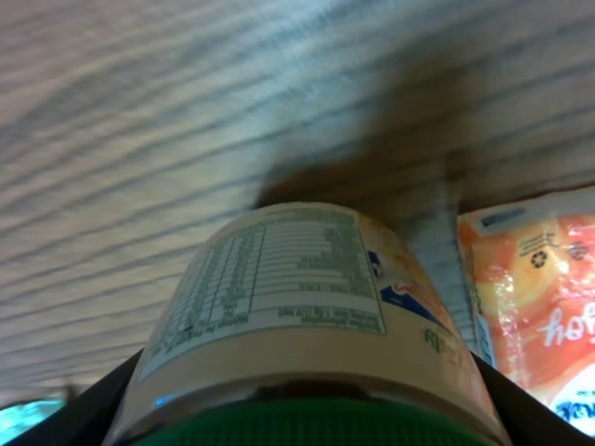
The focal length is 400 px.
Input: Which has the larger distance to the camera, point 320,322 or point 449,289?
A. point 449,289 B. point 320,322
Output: A
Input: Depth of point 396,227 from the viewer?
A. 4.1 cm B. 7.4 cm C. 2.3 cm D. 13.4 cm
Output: D
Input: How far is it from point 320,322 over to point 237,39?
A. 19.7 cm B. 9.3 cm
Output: B
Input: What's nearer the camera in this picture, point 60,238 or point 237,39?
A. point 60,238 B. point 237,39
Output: B
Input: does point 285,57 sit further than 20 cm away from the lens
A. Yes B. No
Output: B
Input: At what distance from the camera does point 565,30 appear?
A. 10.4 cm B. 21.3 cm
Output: A
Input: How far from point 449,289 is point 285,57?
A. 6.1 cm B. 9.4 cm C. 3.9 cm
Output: B
